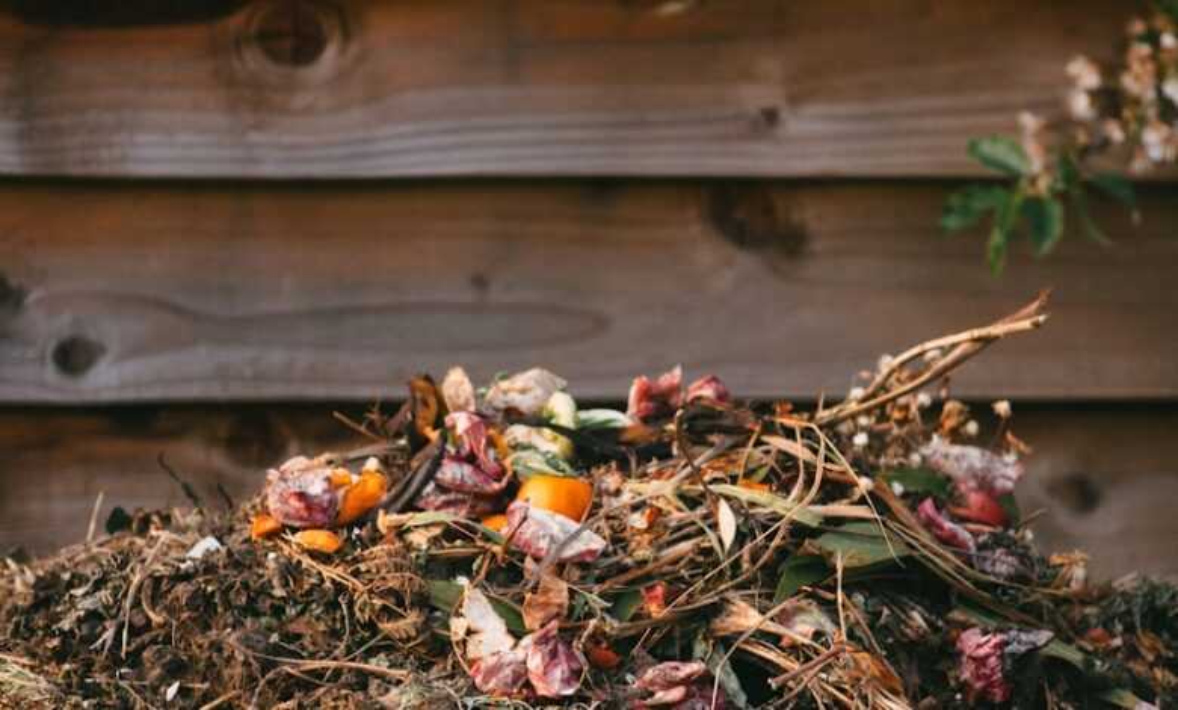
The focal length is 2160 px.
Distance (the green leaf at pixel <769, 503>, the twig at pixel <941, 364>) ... 0.2 m.
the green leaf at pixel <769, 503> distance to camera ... 1.7 m.
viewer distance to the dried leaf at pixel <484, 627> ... 1.6 m.
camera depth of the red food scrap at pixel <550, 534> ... 1.7 m.
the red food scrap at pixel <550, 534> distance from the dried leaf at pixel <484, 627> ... 0.1 m.
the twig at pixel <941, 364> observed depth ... 1.8 m.
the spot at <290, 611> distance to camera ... 1.7 m.
